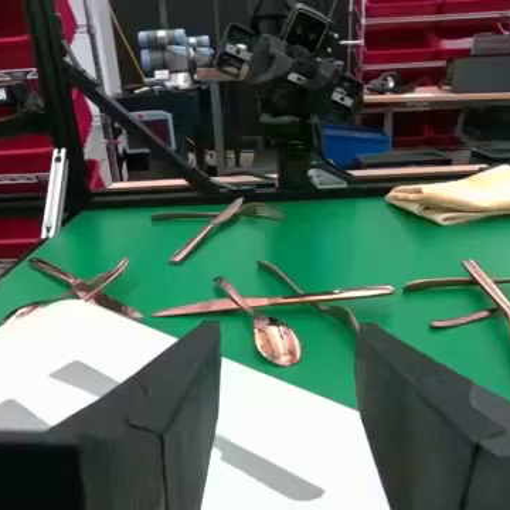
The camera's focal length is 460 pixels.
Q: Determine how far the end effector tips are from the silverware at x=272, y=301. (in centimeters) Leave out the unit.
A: 33.3
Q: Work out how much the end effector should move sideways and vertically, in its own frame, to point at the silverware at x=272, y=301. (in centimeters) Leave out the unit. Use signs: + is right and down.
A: (1.6, 13.8)
